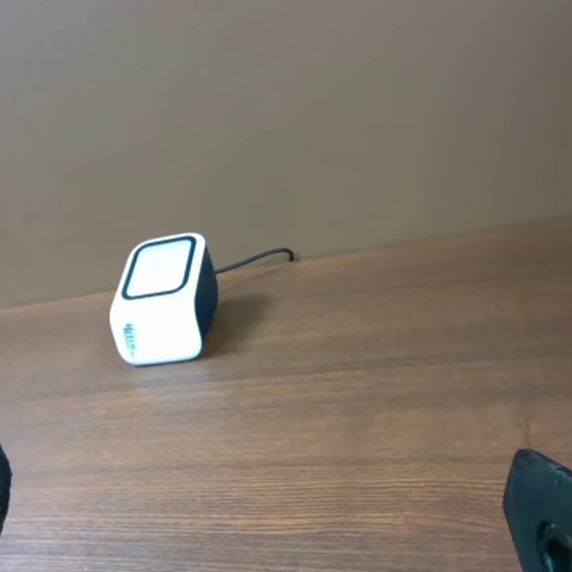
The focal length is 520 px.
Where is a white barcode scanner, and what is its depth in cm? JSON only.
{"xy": [169, 293], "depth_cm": 49.2}
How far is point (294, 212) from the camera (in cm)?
61.1
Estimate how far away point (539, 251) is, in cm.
51.2
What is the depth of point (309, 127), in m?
0.560
